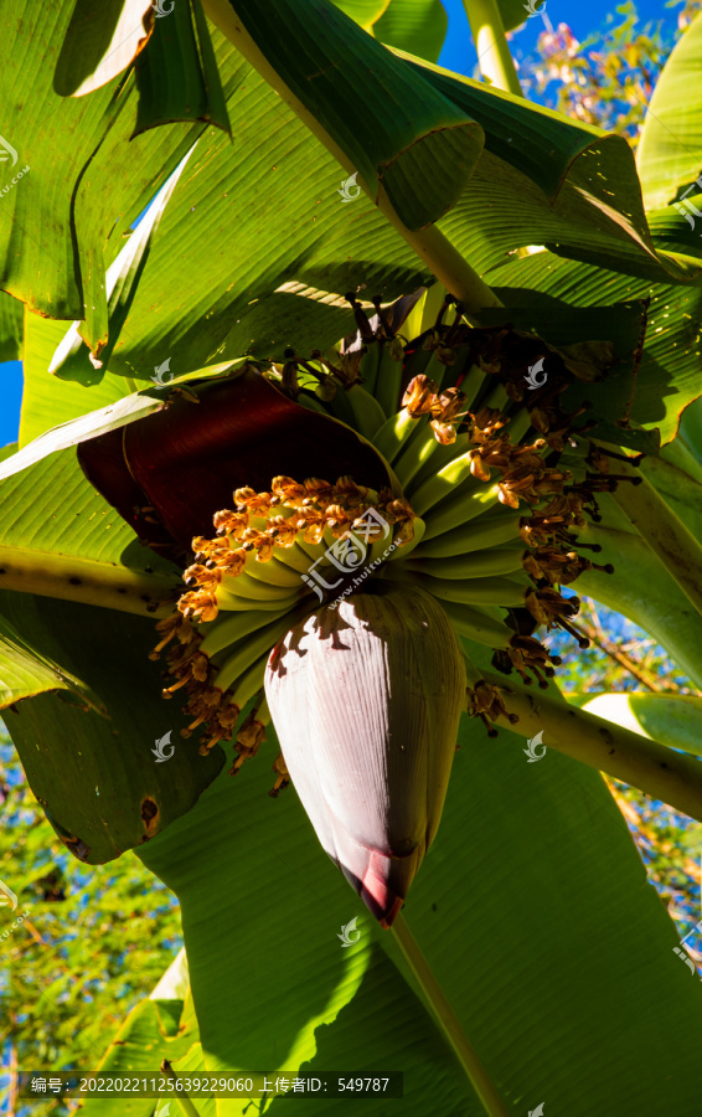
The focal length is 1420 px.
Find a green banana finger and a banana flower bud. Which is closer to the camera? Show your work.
Green banana finger: pixel (473, 564), depth ~ 95.3 cm
Banana flower bud: pixel (370, 732), depth ~ 81.3 cm
Compare the depths: 81.3 < 95.3
Closer to the camera: banana flower bud
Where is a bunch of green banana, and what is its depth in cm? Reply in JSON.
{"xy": [424, 513], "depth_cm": 94.7}
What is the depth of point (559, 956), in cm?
114.8
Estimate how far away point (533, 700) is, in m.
1.01
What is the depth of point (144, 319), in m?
1.04
